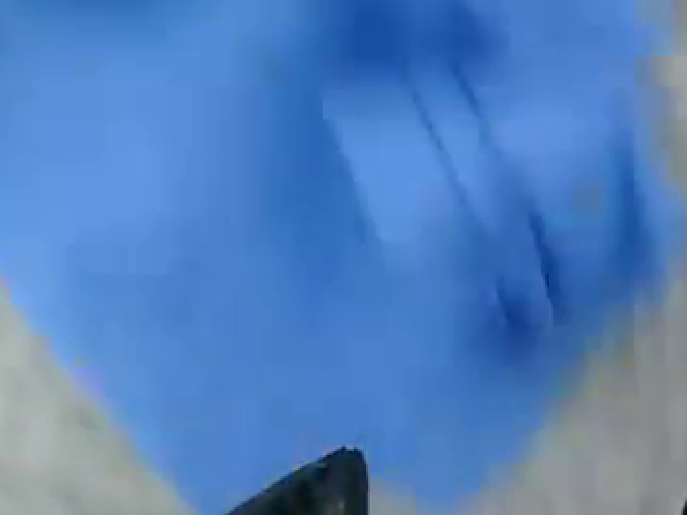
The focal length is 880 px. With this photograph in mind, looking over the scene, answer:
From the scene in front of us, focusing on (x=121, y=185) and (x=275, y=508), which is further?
(x=121, y=185)

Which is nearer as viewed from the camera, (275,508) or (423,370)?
(275,508)

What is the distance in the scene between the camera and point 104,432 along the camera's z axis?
0.704ft

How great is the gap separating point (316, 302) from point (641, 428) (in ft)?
0.29

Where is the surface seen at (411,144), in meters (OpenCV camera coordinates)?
(0.016, -0.026, 0.207)

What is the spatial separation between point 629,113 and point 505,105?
0.03 m

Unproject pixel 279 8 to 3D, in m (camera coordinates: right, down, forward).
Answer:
(-0.014, -0.055, 0.203)

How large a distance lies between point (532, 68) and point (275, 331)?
0.09 m

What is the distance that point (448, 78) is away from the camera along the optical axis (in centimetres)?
20.5

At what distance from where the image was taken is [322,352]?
0.21 m

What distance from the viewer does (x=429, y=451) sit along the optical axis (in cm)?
21.7

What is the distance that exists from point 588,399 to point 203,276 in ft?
0.33

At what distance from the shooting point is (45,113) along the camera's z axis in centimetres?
20.5

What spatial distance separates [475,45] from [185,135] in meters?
0.07

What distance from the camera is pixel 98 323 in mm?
212

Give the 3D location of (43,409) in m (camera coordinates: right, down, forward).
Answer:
(-0.070, 0.036, 0.214)

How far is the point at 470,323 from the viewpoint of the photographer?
21.3 cm

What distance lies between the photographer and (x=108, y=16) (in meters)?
0.20

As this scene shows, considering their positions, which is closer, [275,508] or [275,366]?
[275,508]

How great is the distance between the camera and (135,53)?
0.668 feet

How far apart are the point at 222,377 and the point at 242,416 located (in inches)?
0.42
